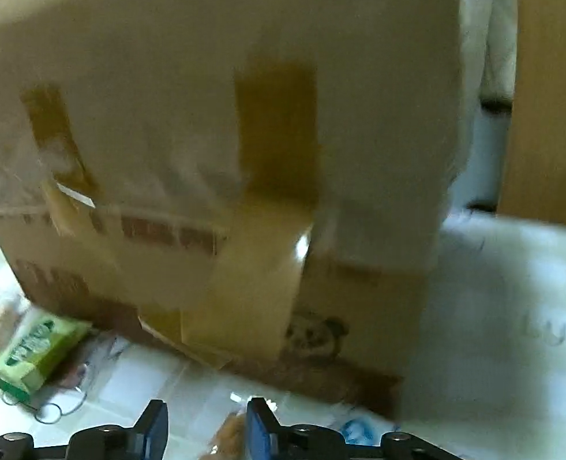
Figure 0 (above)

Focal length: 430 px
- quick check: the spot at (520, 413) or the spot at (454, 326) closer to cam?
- The spot at (520, 413).
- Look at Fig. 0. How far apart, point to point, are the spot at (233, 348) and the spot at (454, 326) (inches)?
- Approx. 7.8 inches.
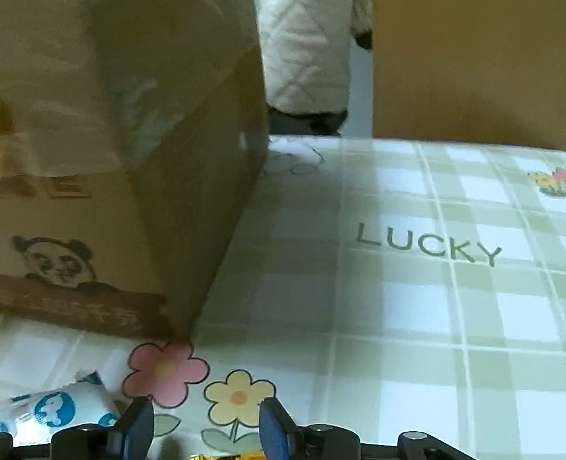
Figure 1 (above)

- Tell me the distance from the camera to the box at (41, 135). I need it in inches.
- Approx. 5.5 inches.
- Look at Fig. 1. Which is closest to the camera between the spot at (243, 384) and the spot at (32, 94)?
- The spot at (32, 94).
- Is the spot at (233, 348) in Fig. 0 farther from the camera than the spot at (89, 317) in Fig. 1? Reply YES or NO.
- NO.
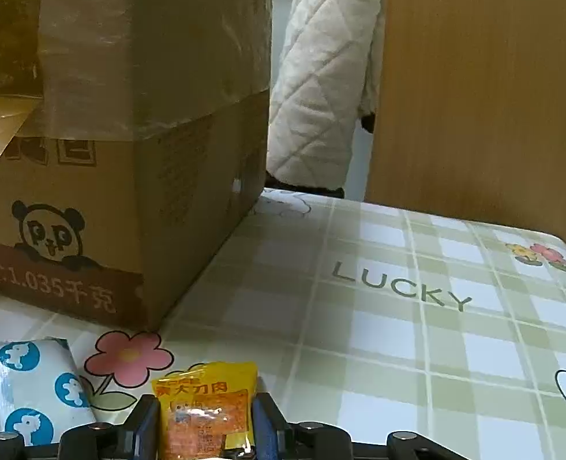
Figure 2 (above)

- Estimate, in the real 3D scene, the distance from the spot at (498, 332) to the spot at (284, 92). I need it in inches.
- Approx. 24.5 inches.
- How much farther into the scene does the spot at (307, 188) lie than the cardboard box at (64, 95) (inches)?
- Approx. 26.8 inches.
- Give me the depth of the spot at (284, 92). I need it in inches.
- Approx. 30.3 inches.
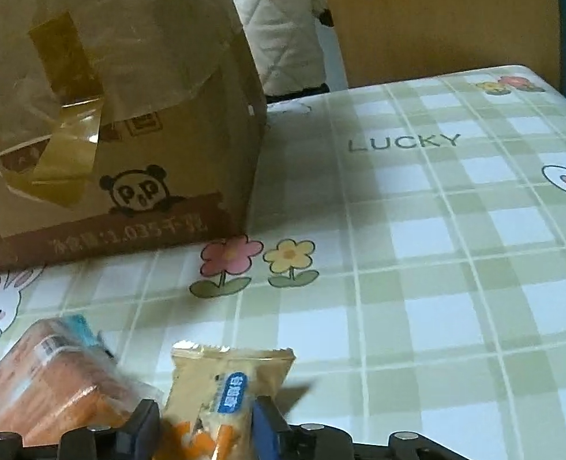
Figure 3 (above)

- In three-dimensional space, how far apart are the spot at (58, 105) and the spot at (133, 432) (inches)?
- Approx. 8.6 inches.
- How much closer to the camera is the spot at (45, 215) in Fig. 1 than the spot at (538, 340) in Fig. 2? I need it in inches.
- 3.0 inches.
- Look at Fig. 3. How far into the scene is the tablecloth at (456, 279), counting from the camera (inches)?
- Approx. 9.2 inches.
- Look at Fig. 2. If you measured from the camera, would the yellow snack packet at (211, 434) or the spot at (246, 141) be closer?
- The yellow snack packet at (211, 434).
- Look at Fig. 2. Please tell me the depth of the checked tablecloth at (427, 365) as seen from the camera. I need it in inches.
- Approx. 8.5 inches.
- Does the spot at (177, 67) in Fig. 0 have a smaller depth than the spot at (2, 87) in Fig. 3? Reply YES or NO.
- YES.
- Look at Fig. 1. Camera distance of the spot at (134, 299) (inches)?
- Approx. 7.7 inches.
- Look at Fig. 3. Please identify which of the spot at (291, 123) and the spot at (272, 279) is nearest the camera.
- The spot at (272, 279).
